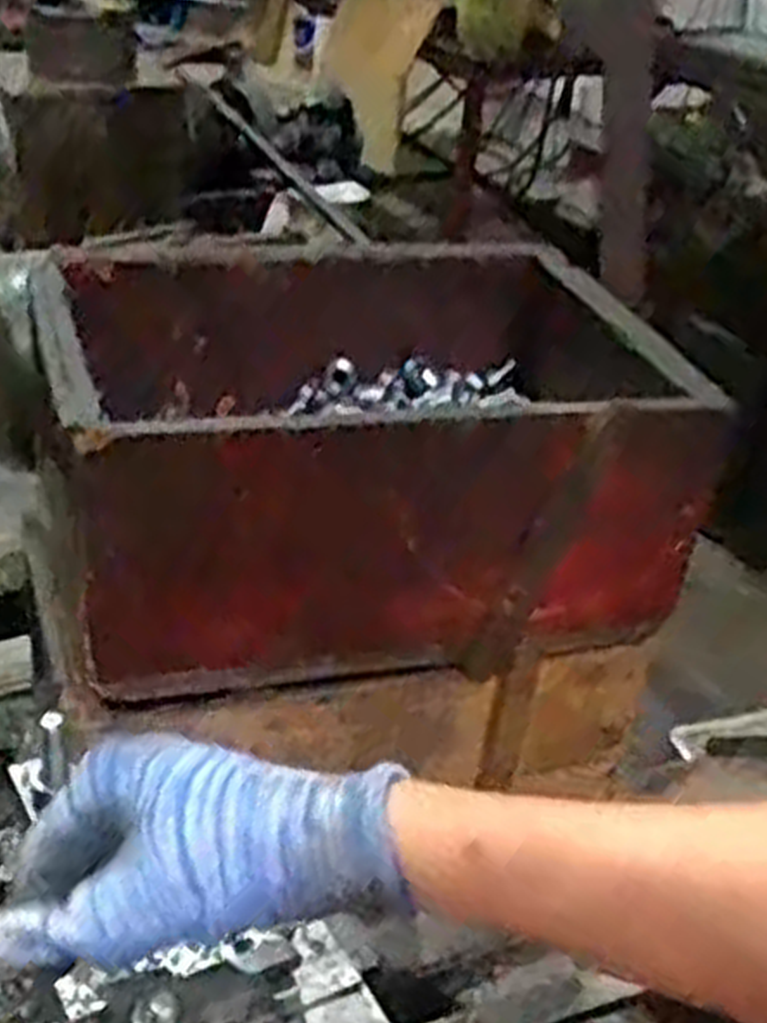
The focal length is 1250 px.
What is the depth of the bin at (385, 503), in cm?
75.1
